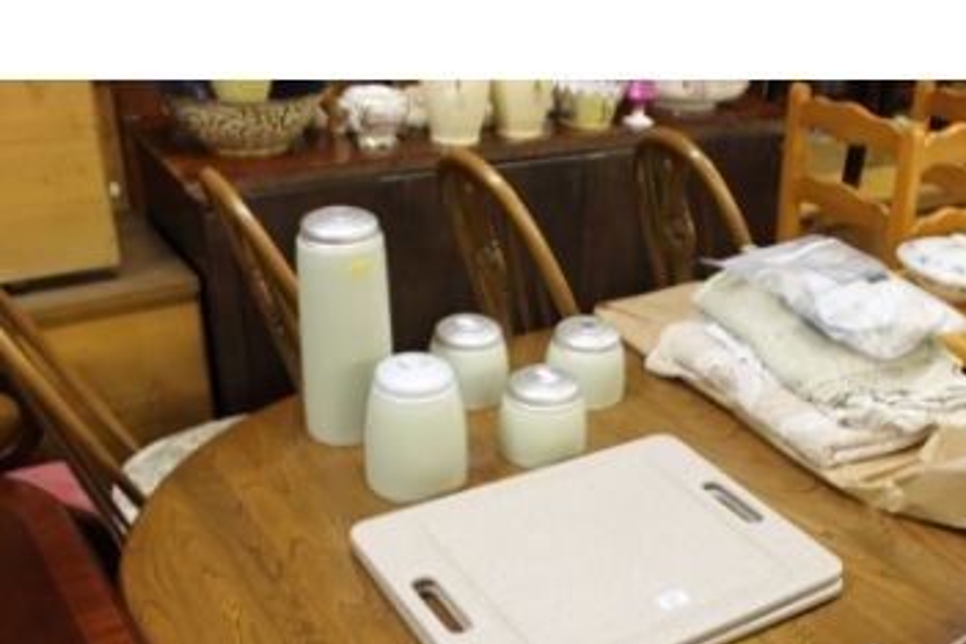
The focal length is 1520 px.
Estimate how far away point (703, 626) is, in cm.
159.3
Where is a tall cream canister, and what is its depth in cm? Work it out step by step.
Pixel: (339, 317)
Opposite edges: (337, 444), (342, 207)
Apparent size = √((342 - 337)² + (444 - 207)²) = 237 px
Real size ≈ 28.1 cm
Distance = focal length × real size / apparent size = 1520 × 28.1 / 237 = 180.2 cm
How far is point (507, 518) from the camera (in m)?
1.724
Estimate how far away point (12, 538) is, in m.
1.742
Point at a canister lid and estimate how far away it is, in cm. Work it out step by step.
Pixel: (414, 375)
Opposite edges: (375, 375), (455, 375)
Apparent size = 455 - 375 = 80 px
Real size ≈ 9.1 cm
Distance = focal length × real size / apparent size = 1520 × 9.1 / 80 = 172.9 cm
